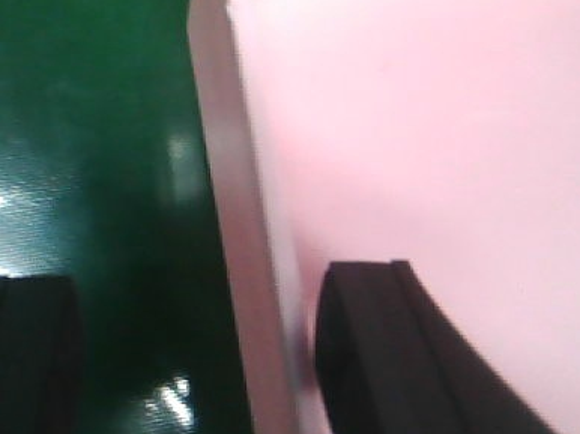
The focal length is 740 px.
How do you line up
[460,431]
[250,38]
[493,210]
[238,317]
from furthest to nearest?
[493,210] → [238,317] → [250,38] → [460,431]

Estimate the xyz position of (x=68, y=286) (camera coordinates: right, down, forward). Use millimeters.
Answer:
(-32, 10, 106)

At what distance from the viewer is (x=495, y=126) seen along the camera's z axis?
246mm

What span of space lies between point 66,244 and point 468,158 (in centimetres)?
12.8

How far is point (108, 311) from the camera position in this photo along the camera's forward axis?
0.731 ft

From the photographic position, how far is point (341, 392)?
4.18 inches

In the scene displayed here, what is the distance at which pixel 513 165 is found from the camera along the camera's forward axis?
24.5cm

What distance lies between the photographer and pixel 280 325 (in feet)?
0.441

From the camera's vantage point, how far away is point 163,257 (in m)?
0.227

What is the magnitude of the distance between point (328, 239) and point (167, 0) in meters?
0.092

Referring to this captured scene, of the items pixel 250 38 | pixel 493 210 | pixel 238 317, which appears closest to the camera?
pixel 250 38

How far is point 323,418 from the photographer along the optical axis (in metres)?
0.123

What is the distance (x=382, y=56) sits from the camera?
241mm

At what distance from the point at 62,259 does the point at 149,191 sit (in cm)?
3.3

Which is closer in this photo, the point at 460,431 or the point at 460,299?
the point at 460,431

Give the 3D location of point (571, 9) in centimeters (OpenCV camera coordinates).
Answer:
(9.3, -7.0, 25.6)

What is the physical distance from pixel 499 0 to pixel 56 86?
14.8 cm

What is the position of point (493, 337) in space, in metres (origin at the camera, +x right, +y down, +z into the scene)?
(0.059, 0.035, 0.236)

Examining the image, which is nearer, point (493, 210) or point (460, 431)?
point (460, 431)

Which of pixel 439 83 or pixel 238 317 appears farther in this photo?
pixel 439 83

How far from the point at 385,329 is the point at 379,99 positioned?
0.149m

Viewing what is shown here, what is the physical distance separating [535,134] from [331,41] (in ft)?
0.234

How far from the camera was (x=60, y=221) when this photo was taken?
0.223 meters
